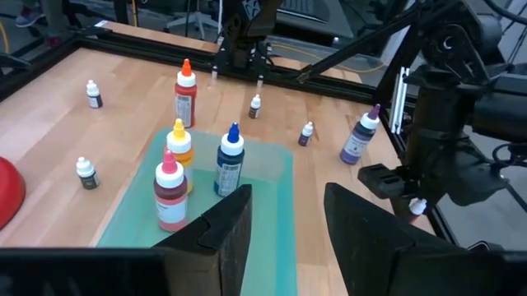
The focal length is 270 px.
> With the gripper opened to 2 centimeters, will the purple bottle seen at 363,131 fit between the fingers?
No.
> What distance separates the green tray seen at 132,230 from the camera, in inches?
Looks like 12.5 inches.
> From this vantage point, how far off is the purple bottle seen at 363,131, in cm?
Looks like 44.6 centimeters.
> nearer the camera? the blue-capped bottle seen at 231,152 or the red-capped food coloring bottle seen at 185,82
The blue-capped bottle is closer to the camera.
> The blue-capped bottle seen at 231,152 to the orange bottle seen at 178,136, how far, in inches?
The distance is about 2.5 inches.
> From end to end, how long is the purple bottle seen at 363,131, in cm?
around 11.6 centimeters
